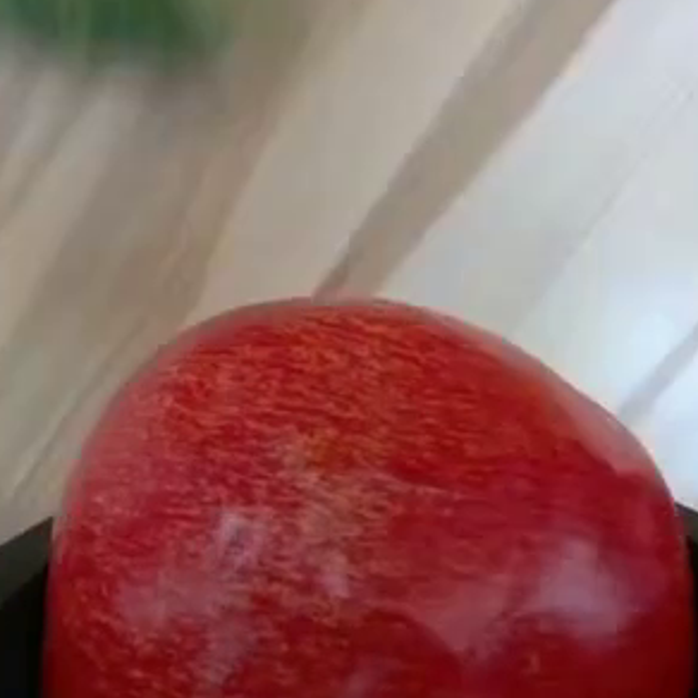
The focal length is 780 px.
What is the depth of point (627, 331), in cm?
18.3
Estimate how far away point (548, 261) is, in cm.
17.3
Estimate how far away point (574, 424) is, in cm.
7.5
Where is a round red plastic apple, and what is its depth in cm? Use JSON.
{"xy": [369, 562], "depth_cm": 6.8}
